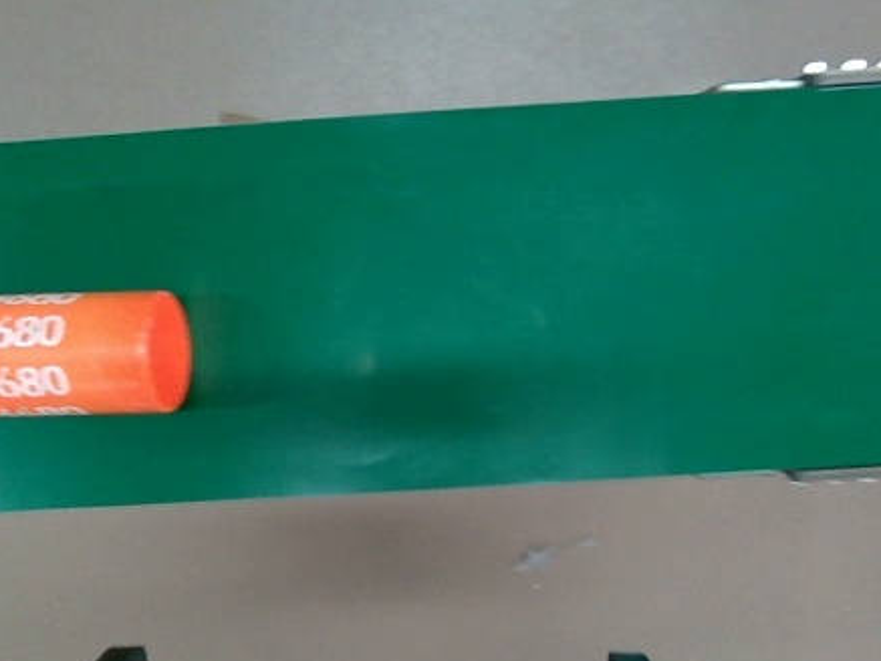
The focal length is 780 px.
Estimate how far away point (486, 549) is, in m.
0.404
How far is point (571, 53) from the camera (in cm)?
35.1
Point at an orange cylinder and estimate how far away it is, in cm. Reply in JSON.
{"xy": [111, 353], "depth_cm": 27.4}
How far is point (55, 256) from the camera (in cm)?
30.4
